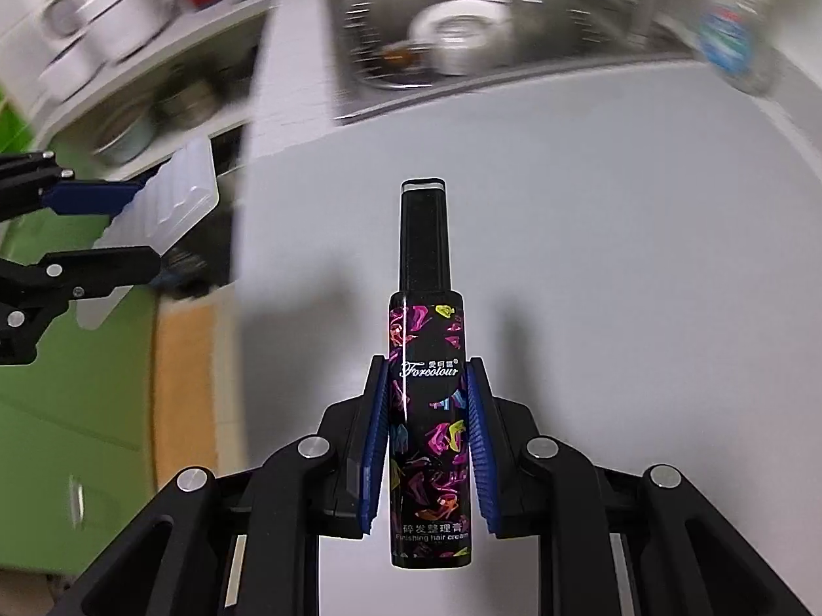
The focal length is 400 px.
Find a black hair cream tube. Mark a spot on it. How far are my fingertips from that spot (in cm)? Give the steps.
Where the fingertips would meet: pixel (431, 384), depth ≈ 12.9 cm
Black hair cream tube: pixel (428, 353), depth ≈ 11.1 cm
Forward = object depth − fingertip depth = 11.1 − 12.9 = -1.8 cm
Right of the fingertips ≈ -0.1 cm
Down from the fingertips ≈ -1.4 cm
Straight-line distance = √(forward² + right² + down²) = √((-1.8)² + (-0.1)² + (-1.4)²) = 2.3 cm
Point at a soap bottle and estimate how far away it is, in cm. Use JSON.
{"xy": [732, 45], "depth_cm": 26.4}
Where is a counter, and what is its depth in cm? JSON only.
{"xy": [653, 254], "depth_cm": 22.2}
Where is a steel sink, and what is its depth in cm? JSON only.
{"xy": [553, 23], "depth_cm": 35.6}
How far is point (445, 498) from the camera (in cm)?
9.7
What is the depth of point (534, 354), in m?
0.205
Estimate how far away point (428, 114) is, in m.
0.315
